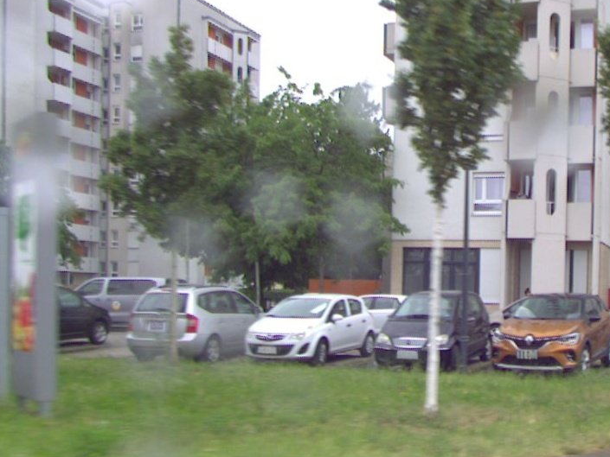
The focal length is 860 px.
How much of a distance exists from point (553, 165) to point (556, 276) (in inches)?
147

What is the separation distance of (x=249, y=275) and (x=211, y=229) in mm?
2325

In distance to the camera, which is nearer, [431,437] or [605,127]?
[431,437]

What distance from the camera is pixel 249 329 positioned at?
59.8ft

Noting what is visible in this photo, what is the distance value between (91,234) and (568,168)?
55.8 metres

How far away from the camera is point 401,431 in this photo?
7.76 metres

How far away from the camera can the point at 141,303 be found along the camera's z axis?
62.1 feet

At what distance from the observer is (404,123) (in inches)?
351

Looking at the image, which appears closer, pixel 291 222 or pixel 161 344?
pixel 161 344

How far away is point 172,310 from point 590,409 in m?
9.10

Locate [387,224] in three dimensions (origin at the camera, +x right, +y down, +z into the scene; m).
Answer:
(3.53, -0.19, 36.47)

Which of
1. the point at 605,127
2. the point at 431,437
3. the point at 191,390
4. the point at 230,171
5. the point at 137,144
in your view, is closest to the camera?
the point at 431,437

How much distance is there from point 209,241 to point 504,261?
517 inches

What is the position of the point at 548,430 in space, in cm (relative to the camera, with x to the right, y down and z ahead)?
(226, 181, 769)

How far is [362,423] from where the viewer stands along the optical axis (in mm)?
8058

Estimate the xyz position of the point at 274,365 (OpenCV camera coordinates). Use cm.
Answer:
(-56, 259, 1691)

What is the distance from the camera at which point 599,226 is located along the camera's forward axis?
95.4 feet

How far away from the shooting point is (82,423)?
8.66 m

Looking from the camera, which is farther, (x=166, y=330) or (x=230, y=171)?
(x=230, y=171)

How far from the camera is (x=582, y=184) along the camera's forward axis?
1199 inches

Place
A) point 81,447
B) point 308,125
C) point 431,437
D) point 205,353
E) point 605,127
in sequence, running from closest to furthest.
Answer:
point 81,447 → point 431,437 → point 605,127 → point 205,353 → point 308,125

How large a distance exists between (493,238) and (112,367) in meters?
17.5

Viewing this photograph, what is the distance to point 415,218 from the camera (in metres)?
31.9
